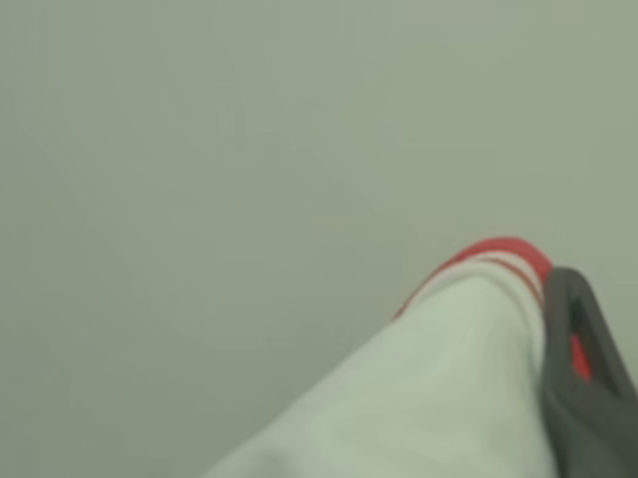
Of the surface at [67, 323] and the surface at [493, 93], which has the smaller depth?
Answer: the surface at [493, 93]
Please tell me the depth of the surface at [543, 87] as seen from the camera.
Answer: 0.543 meters
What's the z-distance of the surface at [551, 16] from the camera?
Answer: 0.523 meters
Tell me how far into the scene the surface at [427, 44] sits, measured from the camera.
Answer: 0.548 meters
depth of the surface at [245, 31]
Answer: 0.569 meters
